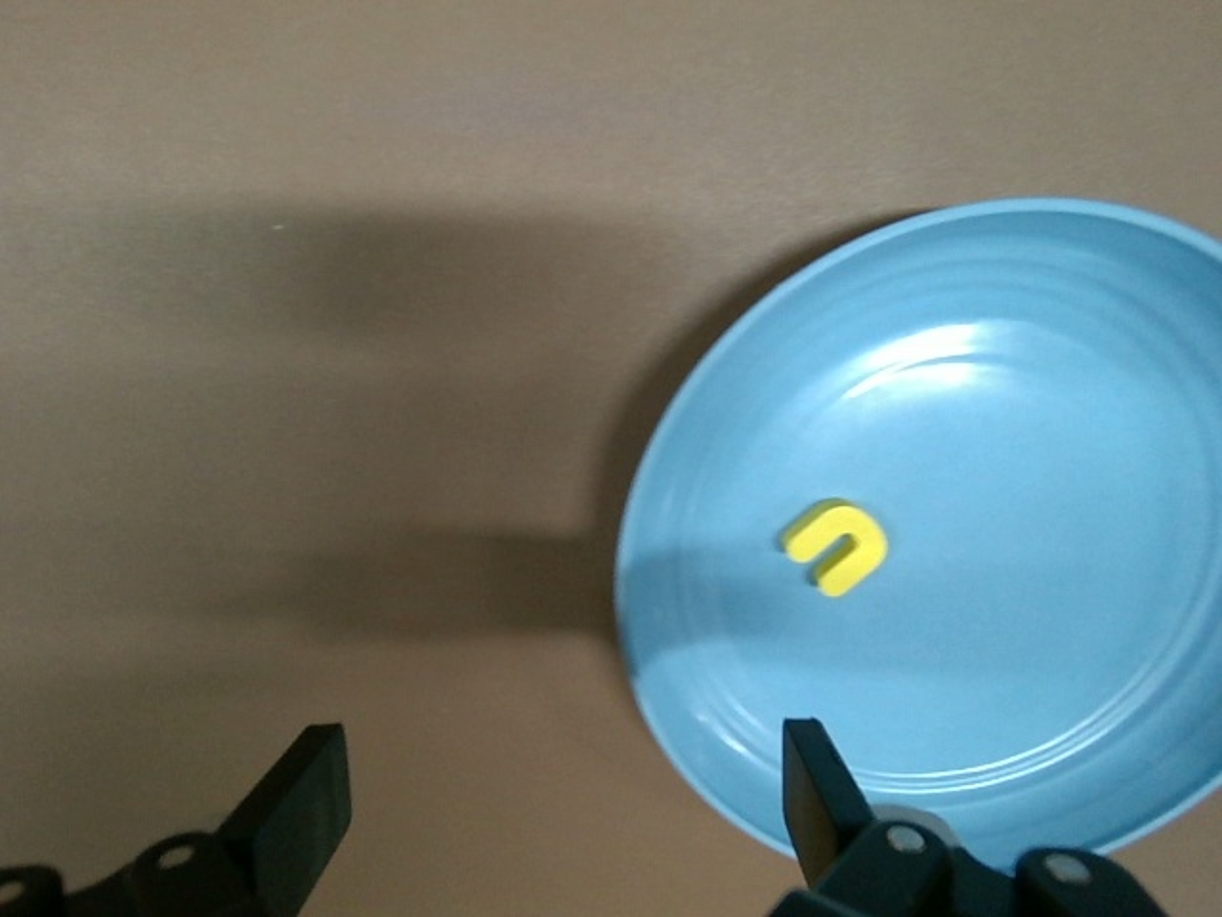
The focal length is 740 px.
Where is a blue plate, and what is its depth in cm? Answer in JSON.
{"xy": [990, 377], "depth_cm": 20.0}
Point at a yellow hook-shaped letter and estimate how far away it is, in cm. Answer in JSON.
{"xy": [833, 524], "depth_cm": 20.4}
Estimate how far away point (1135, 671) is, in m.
0.220
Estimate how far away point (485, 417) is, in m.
0.207
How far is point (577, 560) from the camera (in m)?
0.218
